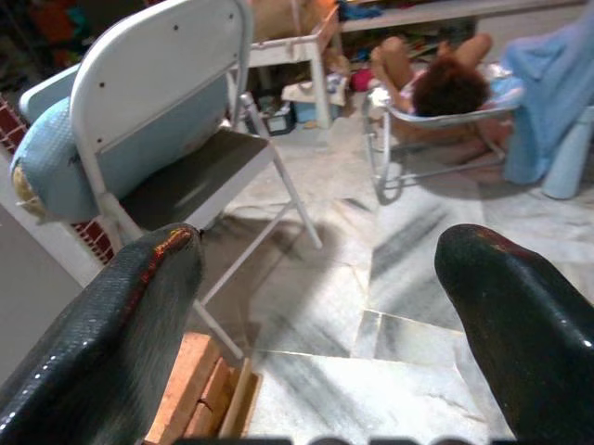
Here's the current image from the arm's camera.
As seen in the photo, which lies farther from the camera: point (415, 210) or point (450, 285)?
[A] point (450, 285)
[B] point (415, 210)
[B] point (415, 210)
Okay, point (190, 230) versus point (419, 350): which one's closer to the camera?
[A] point (419, 350)
[B] point (190, 230)
[B] point (190, 230)
Is point (491, 381) more than 0.05 m from where the picture was taken?
[A] Yes
[B] No
[A] Yes
Along the viewing direction, how far away is point (130, 250)?
[A] 0.122 m
[B] 0.074 m
[B] 0.074 m
How far does point (450, 285) sit from point (363, 264)?
[A] 1.006 m
[B] 0.544 m
[A] 1.006 m
In this picture, how far from the camera is point (363, 264)?
[A] 1.084 m
[B] 1.750 m
[A] 1.084 m
